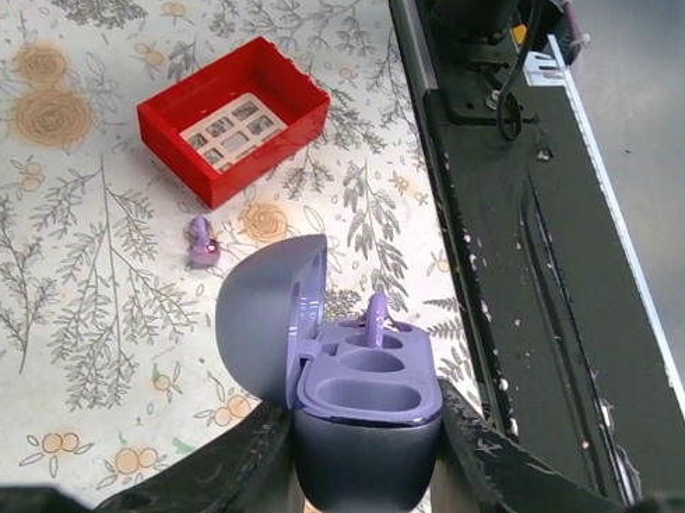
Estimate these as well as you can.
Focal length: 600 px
Give an estimate of the overall length of the red box seen at [252, 83].
10.4 cm.
Work out how far the red box seen at [252, 83] is from the camera's viewpoint.
39.7 cm.
Tell me the distance between the camera and the pale purple oval charging case seen at [345, 372].
11.3 cm.
the red box seen at [252, 83] how wide
7.4 cm.
